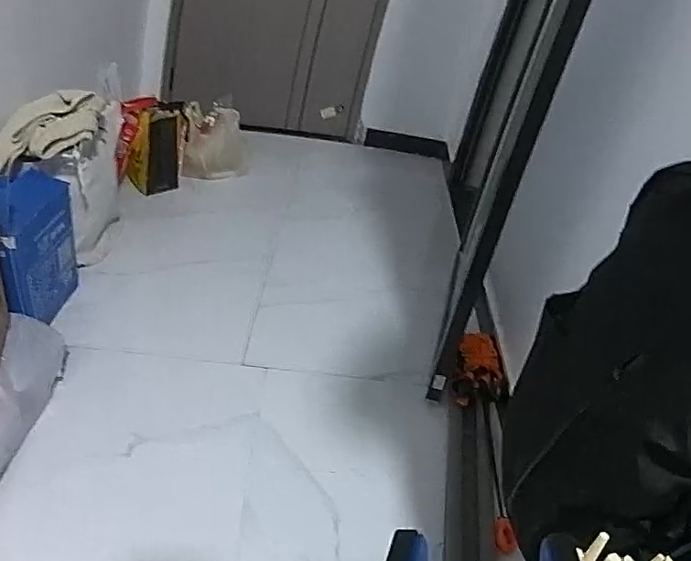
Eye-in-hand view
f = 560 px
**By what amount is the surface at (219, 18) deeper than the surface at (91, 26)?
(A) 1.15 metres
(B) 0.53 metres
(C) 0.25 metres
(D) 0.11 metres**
B

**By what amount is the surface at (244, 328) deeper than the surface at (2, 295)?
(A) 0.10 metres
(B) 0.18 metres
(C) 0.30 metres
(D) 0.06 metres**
C

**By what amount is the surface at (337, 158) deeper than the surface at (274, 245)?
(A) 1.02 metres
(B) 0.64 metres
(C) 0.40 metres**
B

